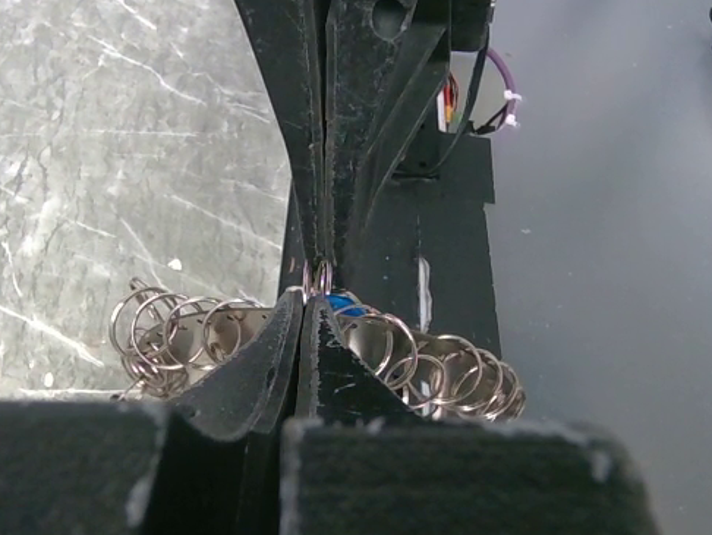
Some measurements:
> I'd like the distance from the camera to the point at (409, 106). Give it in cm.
17.0 cm.
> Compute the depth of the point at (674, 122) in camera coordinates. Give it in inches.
20.2 in.
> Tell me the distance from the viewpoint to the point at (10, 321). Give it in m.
0.360 m.
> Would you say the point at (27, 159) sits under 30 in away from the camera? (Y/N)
Y.
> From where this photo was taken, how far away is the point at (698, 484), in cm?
36.6 cm.
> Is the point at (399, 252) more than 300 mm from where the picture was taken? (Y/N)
Y.
